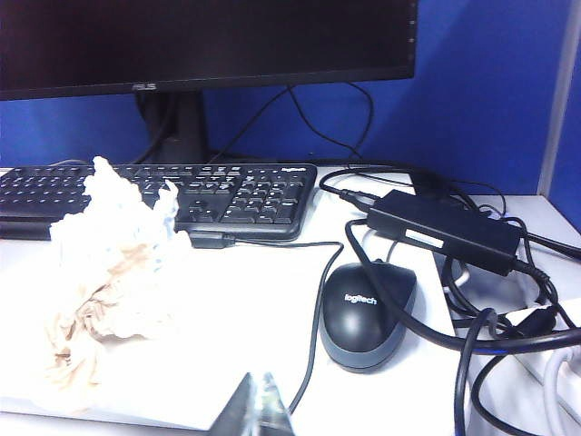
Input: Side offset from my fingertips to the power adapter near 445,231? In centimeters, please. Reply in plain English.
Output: Relative to the jaws, the side-to-side position of the power adapter near 445,231 is 13.5 cm right.
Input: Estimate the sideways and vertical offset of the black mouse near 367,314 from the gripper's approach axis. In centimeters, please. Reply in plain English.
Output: The in-plane displacement from the gripper axis to the black mouse near 367,314 amounts to 4.9 cm right and 9.7 cm down.
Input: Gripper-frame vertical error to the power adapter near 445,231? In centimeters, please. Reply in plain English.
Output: The gripper's vertical error to the power adapter near 445,231, expressed in its own frame, is 11.8 cm down.
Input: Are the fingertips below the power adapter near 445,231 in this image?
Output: Yes.
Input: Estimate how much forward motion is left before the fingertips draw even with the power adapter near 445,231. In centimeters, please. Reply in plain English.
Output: The forward distance from the fingertips along the gripper's pointing direction to the power adapter near 445,231 is 24.2 cm.
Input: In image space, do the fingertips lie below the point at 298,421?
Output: No.
